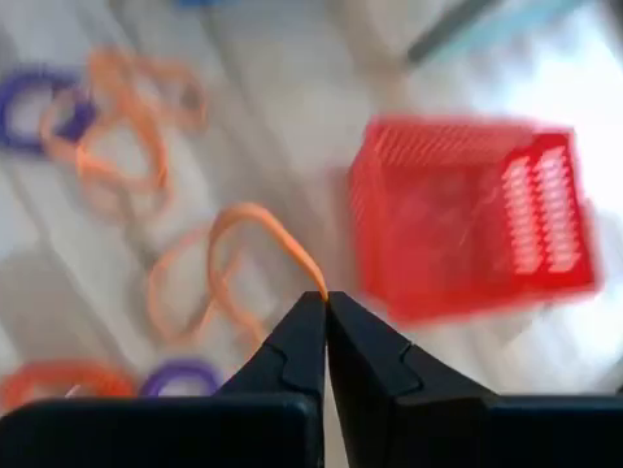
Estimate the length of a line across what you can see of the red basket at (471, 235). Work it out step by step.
Physical size ~ 14.9 cm
Edge pixels: (355, 228), (578, 191)
Apparent size = sqrt((578 - 355)**2 + (228 - 191)**2) = 226 px
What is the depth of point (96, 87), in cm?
24.5
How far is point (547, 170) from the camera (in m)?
0.286
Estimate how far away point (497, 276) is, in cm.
31.1
